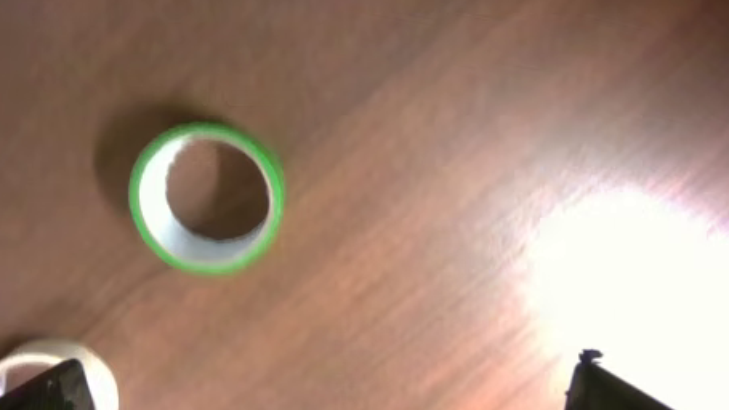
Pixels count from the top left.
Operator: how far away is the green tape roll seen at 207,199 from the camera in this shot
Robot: 36.0cm
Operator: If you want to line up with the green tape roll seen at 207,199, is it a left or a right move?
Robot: left
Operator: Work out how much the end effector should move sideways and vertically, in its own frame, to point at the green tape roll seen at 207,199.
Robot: 8.6cm left and 8.0cm down
